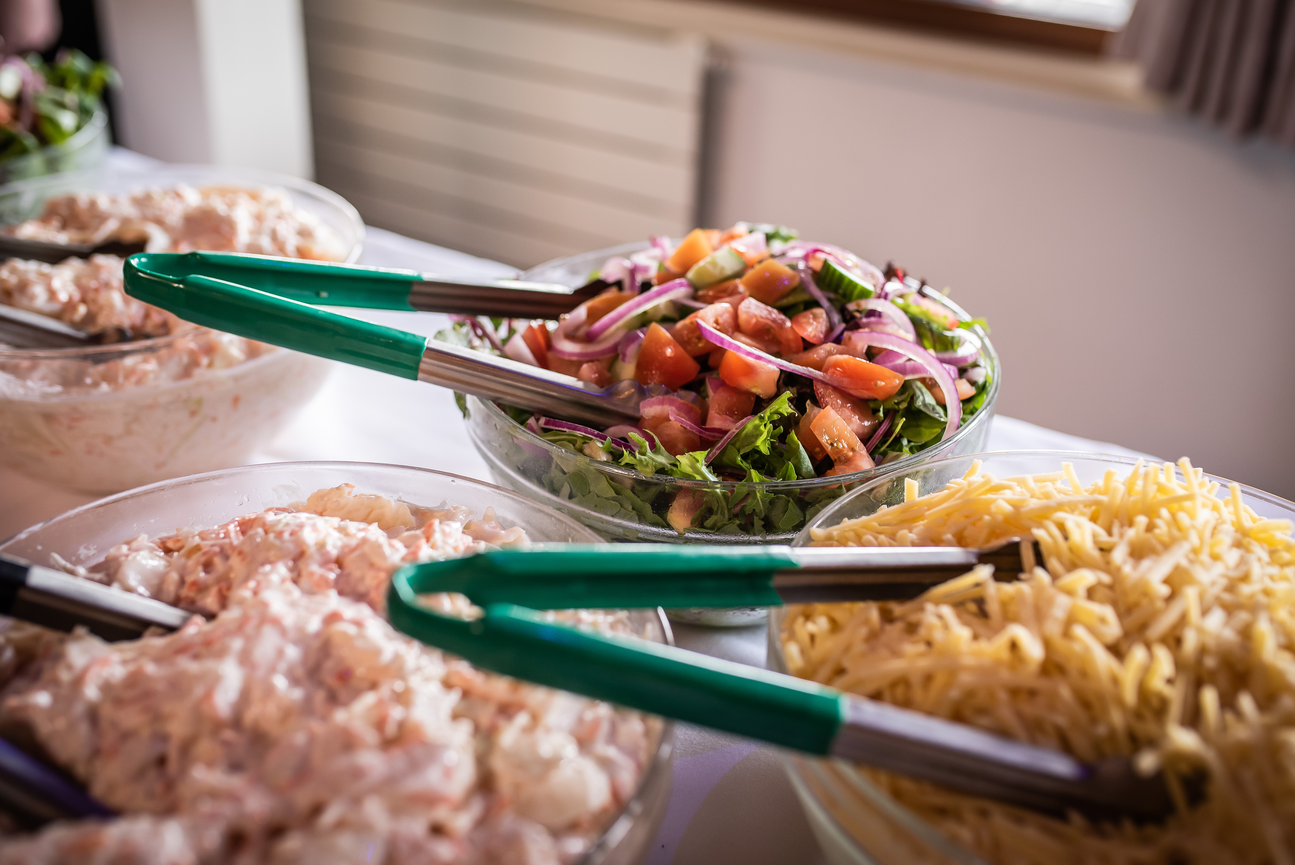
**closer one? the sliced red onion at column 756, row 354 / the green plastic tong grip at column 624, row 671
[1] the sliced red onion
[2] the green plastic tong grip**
[2]

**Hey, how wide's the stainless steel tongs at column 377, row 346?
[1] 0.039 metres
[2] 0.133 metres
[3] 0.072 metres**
[1]

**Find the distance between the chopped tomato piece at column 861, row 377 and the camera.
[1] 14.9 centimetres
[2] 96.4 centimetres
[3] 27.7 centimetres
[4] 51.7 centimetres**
[4]

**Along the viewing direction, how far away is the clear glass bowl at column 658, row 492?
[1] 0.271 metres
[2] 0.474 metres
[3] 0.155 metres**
[2]

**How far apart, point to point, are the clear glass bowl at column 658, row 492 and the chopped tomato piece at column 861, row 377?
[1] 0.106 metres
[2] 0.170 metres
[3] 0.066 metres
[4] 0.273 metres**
[1]

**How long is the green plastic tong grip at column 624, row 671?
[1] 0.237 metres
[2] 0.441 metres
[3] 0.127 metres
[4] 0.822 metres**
[3]

